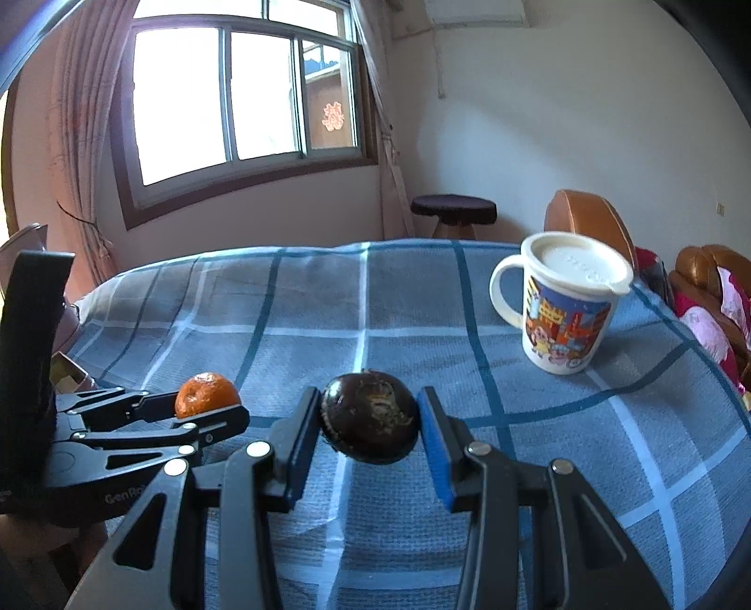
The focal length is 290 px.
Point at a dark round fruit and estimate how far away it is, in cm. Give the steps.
Location: (369, 411)
Endpoints: (321, 406), (419, 426)
Span in the image = √((419 − 321)² + (426 − 406)²) = 100 px
True span ≈ 3.9 cm
Depth = focal length × true span / span in the image = 290 × 3.9 / 100 = 11.3 cm
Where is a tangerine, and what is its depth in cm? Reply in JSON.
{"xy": [204, 392], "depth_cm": 15.2}
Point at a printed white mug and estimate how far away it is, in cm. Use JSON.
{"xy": [577, 278], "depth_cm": 16.2}
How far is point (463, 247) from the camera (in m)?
0.297
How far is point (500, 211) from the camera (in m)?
2.033
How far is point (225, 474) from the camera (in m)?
0.064
